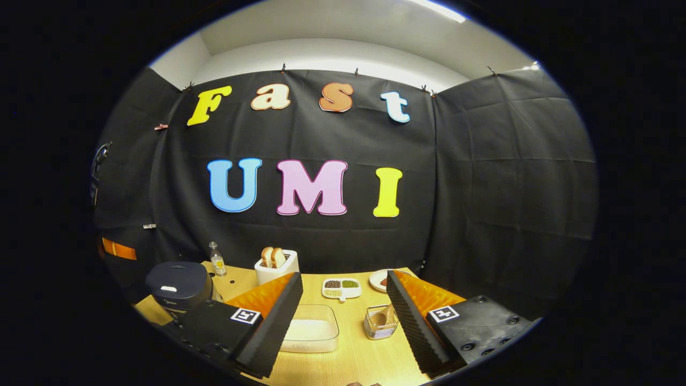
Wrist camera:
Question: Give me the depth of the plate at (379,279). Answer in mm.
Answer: 705 mm

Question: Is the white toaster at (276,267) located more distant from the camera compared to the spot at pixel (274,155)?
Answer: no

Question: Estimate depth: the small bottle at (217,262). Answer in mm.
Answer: 562 mm

